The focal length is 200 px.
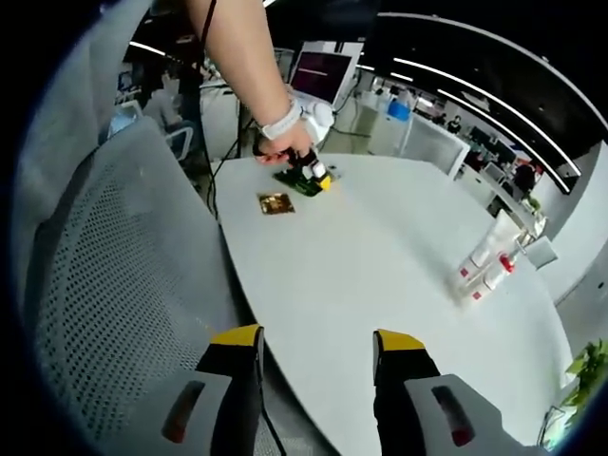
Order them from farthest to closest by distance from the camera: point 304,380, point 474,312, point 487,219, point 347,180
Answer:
1. point 487,219
2. point 347,180
3. point 474,312
4. point 304,380

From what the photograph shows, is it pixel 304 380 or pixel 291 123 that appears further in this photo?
pixel 291 123

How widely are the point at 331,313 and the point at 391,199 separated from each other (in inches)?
15.11

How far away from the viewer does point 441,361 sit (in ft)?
0.74

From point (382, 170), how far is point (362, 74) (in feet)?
18.40

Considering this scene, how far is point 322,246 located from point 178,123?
1.53m

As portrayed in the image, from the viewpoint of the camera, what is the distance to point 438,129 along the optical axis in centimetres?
89.7

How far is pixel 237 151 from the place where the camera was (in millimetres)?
1512

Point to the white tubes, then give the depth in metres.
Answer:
(484,262), 0.270 metres

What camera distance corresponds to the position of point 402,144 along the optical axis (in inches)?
46.46

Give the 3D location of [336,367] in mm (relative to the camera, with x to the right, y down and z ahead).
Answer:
(24, 154, 205)

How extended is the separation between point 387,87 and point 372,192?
582.5 centimetres

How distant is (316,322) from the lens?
24.2 cm

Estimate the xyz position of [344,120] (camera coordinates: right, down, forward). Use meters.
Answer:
(0.512, -2.214, 3.269)

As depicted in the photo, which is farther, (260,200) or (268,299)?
(260,200)

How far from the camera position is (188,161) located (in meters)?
1.31

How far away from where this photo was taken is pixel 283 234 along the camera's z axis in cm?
33.5

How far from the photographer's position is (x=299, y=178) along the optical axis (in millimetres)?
427
